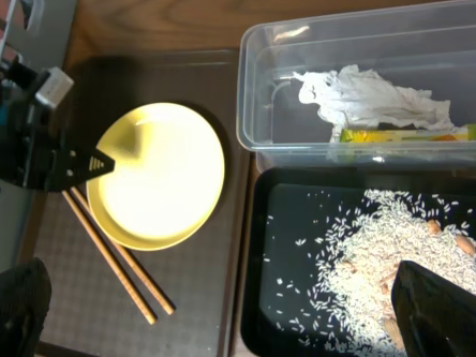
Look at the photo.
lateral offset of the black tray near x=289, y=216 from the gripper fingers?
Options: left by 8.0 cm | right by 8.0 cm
right by 8.0 cm

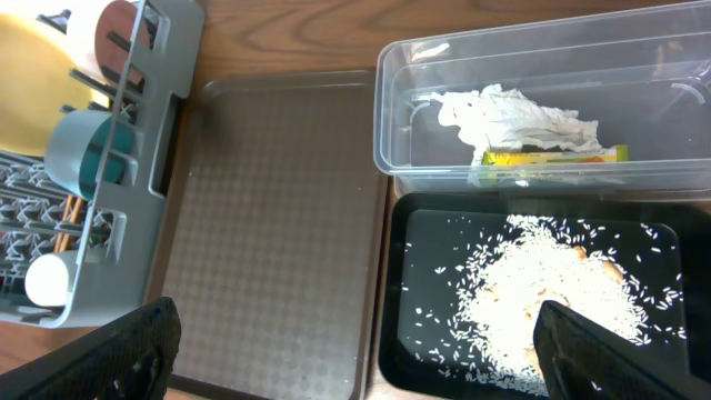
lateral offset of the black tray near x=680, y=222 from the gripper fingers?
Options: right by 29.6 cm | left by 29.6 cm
right by 29.6 cm

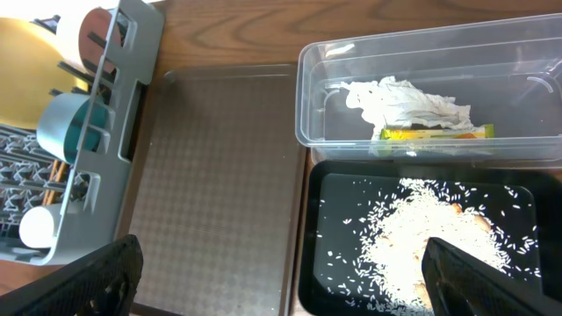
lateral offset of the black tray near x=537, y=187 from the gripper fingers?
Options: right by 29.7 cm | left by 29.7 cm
right by 29.7 cm

